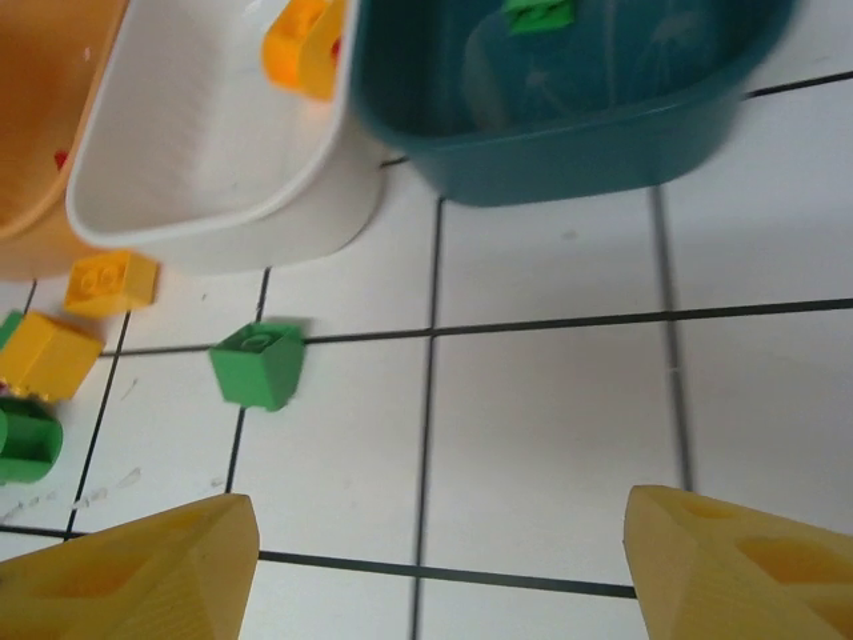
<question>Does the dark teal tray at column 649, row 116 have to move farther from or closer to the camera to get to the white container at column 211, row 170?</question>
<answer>farther</answer>
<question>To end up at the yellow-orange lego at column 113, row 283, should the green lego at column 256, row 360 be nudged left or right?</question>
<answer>left</answer>
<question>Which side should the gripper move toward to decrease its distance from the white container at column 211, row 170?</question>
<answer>left</answer>
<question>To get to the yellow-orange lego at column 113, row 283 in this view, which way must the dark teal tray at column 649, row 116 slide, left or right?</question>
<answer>left</answer>
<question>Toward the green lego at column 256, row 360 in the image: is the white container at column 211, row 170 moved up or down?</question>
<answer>down</answer>
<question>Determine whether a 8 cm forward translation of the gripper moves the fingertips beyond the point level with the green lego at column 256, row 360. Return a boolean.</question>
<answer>False</answer>
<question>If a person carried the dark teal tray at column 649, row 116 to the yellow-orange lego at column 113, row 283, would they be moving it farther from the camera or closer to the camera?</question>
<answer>farther</answer>
